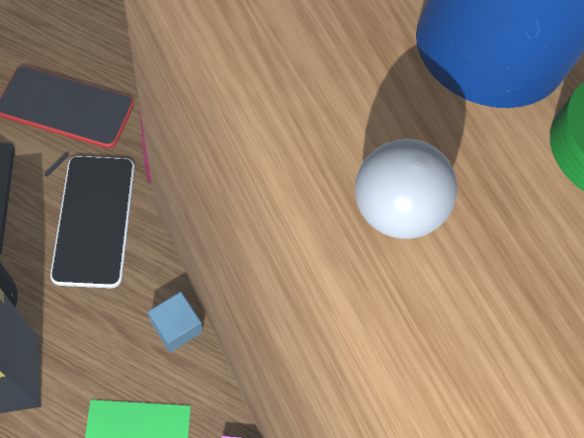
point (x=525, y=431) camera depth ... 29.3cm
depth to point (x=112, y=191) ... 79.5cm
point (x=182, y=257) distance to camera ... 75.3cm
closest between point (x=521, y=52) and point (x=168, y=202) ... point (x=521, y=52)
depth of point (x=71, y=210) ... 78.0cm
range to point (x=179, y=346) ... 73.3cm
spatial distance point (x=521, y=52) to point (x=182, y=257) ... 49.6cm
